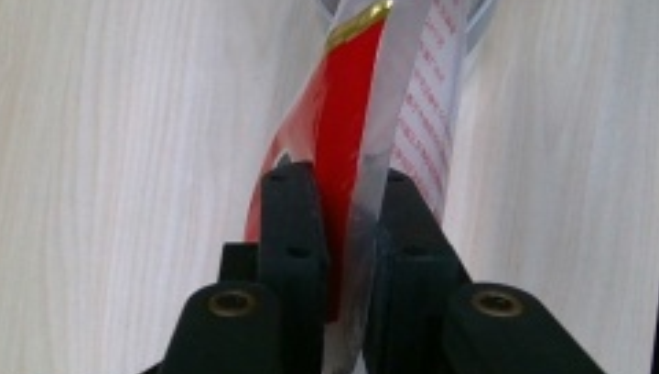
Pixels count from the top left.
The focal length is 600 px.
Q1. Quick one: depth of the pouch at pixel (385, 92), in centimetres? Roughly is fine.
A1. approximately 10 cm

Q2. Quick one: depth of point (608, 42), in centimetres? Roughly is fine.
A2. approximately 35 cm

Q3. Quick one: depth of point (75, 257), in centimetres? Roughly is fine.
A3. approximately 38 cm

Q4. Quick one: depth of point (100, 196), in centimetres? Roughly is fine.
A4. approximately 38 cm

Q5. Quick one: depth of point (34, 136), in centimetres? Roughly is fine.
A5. approximately 40 cm

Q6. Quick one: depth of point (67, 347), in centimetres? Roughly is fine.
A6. approximately 37 cm

